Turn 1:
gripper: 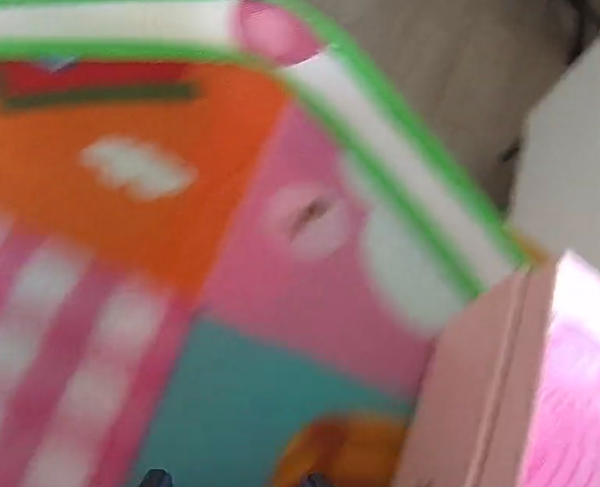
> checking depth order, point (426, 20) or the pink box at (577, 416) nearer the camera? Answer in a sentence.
When point (426, 20) and the pink box at (577, 416) are compared by distance to the camera, the closer is the pink box at (577, 416).
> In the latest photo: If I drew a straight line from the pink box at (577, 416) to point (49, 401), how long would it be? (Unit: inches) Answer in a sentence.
distance from the pink box at (577, 416) to point (49, 401) is roughly 6.7 inches
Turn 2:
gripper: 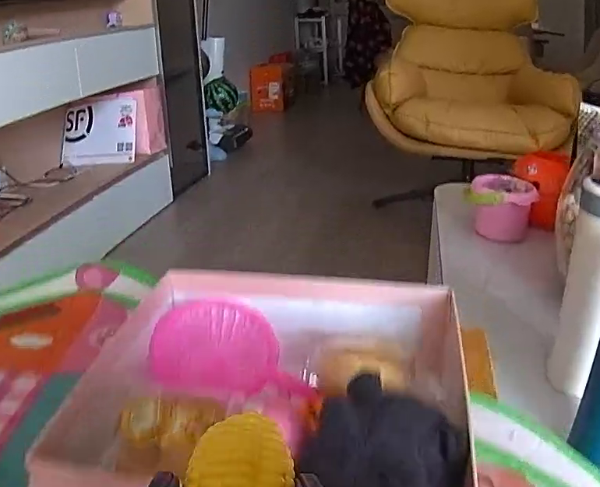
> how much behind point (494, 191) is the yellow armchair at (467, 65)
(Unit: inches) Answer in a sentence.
The extra depth of the yellow armchair at (467, 65) over point (494, 191) is 51.0 inches.
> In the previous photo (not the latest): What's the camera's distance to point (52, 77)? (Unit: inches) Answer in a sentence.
Point (52, 77) appears at a camera distance of 8.5 inches.
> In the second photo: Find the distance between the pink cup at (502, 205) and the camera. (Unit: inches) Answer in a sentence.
Looking through the camera, the pink cup at (502, 205) is about 36.0 inches away.
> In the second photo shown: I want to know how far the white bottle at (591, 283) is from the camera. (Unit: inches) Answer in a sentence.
Measured from the camera, the white bottle at (591, 283) is 20.3 inches away.
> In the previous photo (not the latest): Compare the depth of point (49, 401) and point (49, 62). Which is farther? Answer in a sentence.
Between point (49, 401) and point (49, 62), the object deeper in the scene is point (49, 62).
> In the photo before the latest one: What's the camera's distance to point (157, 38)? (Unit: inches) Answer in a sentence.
Seen from the camera, point (157, 38) lies at a depth of 9.6 inches.
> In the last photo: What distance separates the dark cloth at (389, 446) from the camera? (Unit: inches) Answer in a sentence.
The estimated depth of the dark cloth at (389, 446) from the camera is 8.9 inches.
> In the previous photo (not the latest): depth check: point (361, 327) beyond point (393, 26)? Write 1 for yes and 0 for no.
0
